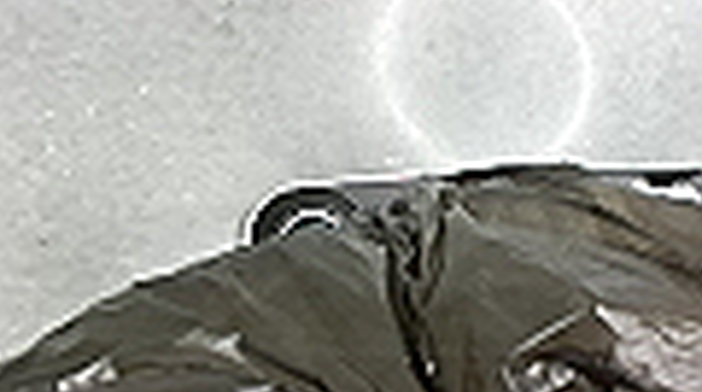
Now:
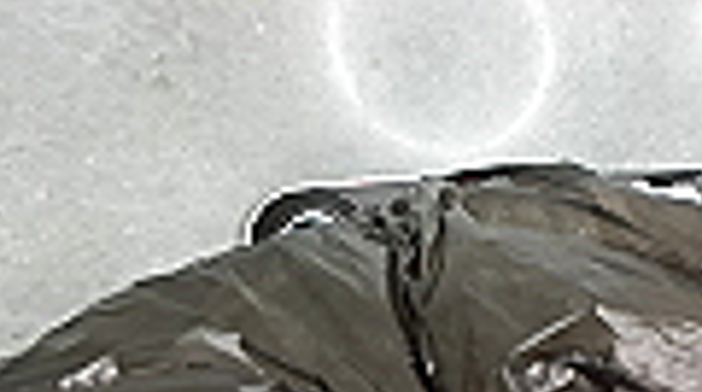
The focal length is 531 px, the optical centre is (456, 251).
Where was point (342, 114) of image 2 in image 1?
[390, 89]
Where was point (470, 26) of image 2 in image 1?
[528, 26]
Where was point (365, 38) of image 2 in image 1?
[425, 20]
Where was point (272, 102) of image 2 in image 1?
[326, 65]
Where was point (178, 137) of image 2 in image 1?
[231, 83]
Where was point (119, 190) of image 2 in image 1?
[167, 123]
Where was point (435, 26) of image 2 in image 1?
[495, 20]
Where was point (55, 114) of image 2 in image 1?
[120, 40]
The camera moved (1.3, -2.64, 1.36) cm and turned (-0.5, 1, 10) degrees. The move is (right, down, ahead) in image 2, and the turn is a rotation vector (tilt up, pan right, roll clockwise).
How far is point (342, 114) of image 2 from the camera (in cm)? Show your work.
Match in image 1: (390, 89)
Lens distortion: small
With the camera's turn undone = (390, 89) rotated by (0.5, -1, -10) degrees = (353, 98)
Parallax in y = 98 - 114 = -16 px
Pixels from centre = 98 - 251 = -153 px
Depth = (focal length · move down - pixels from centre · move ahead) / parallax = (531 · (-2.64) - (-153) · 1.36) / (-16) = (-1401.84 - (-208.08)) / (-16) = -1193.76 / (-16) = 74.6 cm
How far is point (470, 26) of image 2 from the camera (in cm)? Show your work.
Match in image 1: (528, 26)
Lens distortion: small
With the camera's turn undone = (528, 26) rotated by (0.5, -1, -10) degrees = (478, 13)
Parallax in y = 13 - 26 = -13 px
Pixels from centre = 13 - 251 = -238 px
Depth = (focal length · move down - pixels from centre · move ahead) / parallax = (531 · (-2.64) - (-238) · 1.36) / (-13) = (-1401.84 - (-323.68)) / (-13) = -1078.16 / (-13) = 82.9 cm
